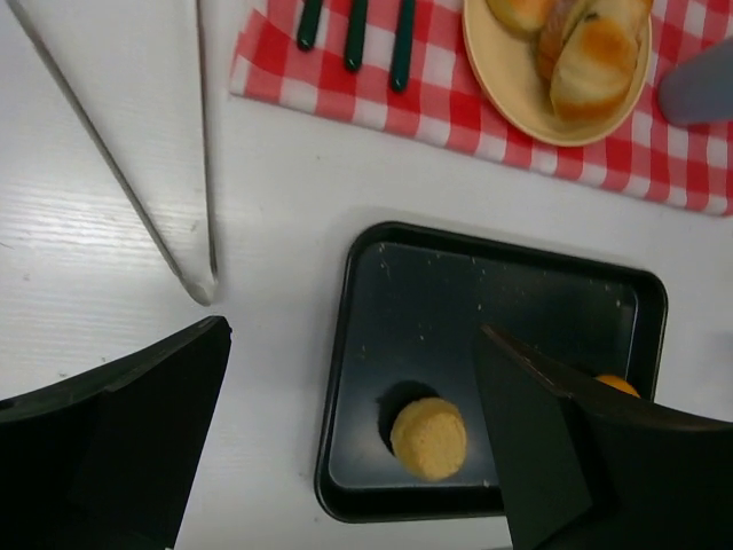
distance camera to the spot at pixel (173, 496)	112 mm
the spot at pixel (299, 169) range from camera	343 mm
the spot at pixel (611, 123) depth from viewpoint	404 mm
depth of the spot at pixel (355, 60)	340 mm
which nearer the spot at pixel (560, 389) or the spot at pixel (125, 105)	The spot at pixel (560, 389)
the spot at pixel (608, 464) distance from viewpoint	66 mm
